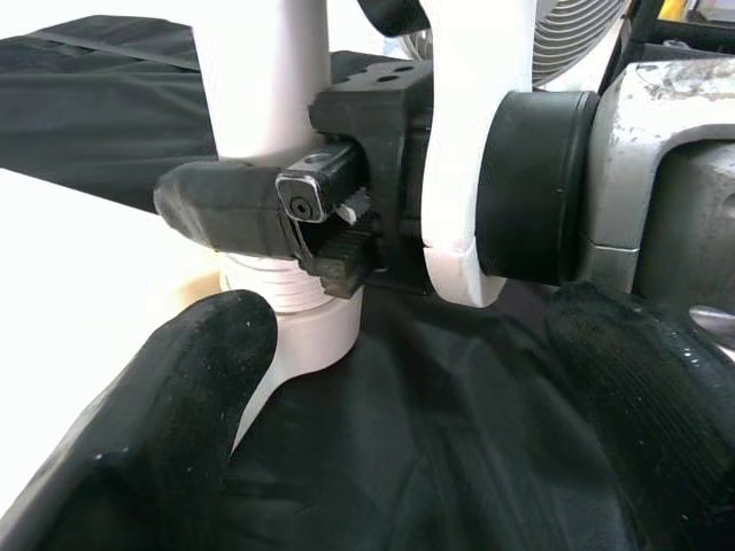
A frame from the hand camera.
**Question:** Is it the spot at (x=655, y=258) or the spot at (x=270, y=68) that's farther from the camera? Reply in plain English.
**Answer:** Checking the spot at (x=655, y=258) against the spot at (x=270, y=68), the farther from the camera turns out to be the spot at (x=270, y=68).

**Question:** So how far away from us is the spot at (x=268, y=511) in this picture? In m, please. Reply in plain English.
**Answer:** In camera coordinates, the spot at (x=268, y=511) has a depth of 0.154m.

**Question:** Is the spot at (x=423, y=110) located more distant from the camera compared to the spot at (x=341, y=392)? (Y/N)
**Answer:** N

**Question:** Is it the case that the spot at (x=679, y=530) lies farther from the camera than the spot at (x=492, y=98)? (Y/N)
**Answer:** N

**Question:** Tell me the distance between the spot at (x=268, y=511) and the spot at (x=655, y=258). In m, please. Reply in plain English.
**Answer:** The real-world distance between the spot at (x=268, y=511) and the spot at (x=655, y=258) is approximately 0.139m.

